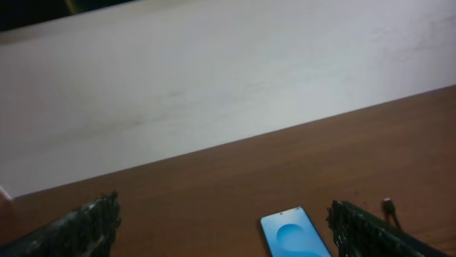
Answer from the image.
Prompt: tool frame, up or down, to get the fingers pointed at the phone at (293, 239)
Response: down

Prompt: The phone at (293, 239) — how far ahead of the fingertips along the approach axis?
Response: approximately 15.7cm

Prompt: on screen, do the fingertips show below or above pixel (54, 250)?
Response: above

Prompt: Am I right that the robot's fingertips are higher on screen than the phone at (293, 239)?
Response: yes

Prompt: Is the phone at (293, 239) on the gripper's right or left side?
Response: right

